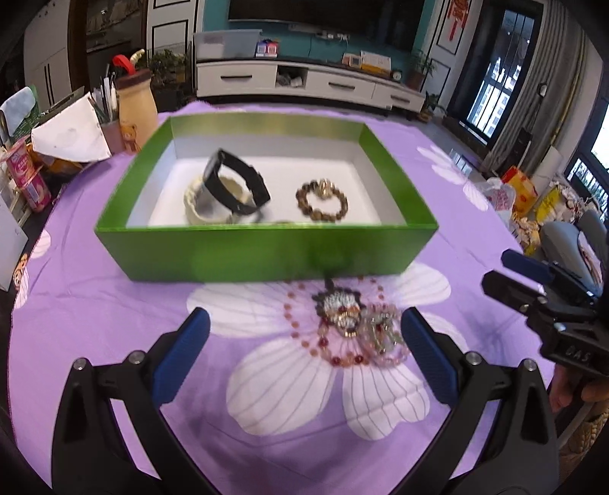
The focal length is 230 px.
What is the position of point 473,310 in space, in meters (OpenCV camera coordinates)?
(0.197, 0.081, 0.212)

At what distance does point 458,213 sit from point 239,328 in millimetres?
365

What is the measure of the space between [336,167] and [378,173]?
0.259ft

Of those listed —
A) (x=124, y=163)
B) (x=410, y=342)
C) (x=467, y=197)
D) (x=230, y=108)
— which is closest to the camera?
(x=410, y=342)

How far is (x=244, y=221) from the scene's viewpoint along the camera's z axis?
0.789 feet

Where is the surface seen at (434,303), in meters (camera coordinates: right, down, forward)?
(0.136, 0.065, 0.213)

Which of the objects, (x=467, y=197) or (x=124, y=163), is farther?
(x=467, y=197)

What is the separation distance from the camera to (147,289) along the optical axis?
174mm

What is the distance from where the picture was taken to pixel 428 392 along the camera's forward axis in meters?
0.152

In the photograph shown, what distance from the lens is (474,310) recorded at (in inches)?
8.36

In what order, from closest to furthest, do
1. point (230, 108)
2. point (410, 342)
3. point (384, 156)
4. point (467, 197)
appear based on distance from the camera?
point (410, 342) → point (384, 156) → point (467, 197) → point (230, 108)

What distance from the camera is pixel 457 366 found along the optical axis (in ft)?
0.199

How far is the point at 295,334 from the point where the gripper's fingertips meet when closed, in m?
0.061

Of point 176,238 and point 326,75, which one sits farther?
point 326,75

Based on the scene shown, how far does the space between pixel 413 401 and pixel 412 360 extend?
39 millimetres

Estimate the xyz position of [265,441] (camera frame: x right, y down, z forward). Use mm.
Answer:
(-28, 141, 118)

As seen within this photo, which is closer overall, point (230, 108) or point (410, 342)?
point (410, 342)

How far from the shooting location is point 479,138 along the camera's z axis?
1.966m

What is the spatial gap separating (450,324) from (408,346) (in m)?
0.149

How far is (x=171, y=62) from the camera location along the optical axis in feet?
3.809

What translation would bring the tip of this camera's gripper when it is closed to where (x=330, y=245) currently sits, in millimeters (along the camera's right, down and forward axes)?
(19, -32, 39)

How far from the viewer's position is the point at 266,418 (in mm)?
131

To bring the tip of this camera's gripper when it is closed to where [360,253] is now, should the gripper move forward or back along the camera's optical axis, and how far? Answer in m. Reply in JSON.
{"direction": "forward", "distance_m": 0.054}

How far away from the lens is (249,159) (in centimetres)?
31.4

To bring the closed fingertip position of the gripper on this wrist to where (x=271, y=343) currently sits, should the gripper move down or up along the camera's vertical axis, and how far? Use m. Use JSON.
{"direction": "down", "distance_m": 0.044}

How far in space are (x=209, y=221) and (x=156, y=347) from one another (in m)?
0.151

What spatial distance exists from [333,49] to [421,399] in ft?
7.535
